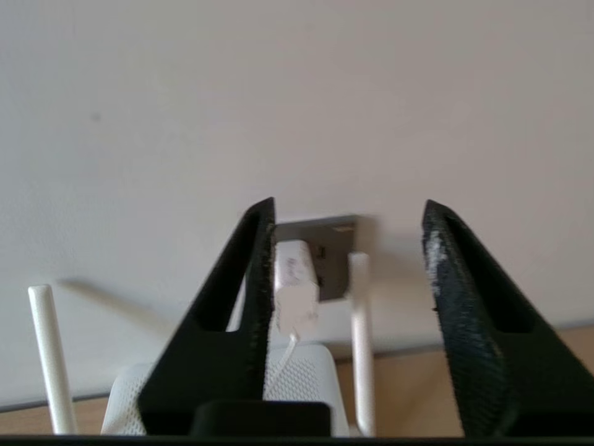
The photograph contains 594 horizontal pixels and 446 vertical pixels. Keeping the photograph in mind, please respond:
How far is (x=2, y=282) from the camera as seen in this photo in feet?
0.912

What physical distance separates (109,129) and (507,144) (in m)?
0.258

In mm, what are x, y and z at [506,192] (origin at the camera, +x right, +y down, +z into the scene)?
(161, -23, 301)

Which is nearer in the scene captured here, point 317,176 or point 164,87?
point 164,87

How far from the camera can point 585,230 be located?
33.9 cm

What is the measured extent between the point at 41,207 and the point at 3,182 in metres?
0.023

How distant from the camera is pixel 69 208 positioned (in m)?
0.253

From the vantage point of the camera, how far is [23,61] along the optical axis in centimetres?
20.5

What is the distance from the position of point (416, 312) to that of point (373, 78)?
0.721ft

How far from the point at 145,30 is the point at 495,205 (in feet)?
0.873

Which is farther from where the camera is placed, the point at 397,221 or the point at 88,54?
the point at 397,221

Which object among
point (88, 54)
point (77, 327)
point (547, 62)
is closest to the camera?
point (88, 54)

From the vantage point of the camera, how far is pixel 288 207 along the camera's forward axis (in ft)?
0.913

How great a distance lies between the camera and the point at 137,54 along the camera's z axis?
211mm

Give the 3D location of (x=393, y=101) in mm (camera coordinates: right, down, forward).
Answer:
(60, -75, 246)

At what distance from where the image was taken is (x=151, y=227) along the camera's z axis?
0.270 meters

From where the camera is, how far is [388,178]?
27.7cm

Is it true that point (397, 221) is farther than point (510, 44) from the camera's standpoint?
Yes

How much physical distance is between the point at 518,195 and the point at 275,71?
21.0 centimetres

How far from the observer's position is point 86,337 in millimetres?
317

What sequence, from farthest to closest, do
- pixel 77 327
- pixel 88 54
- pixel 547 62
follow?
pixel 77 327 → pixel 547 62 → pixel 88 54

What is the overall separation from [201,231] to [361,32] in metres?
0.160

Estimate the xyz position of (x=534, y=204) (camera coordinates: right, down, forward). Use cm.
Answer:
(19.1, -1.5, 31.2)
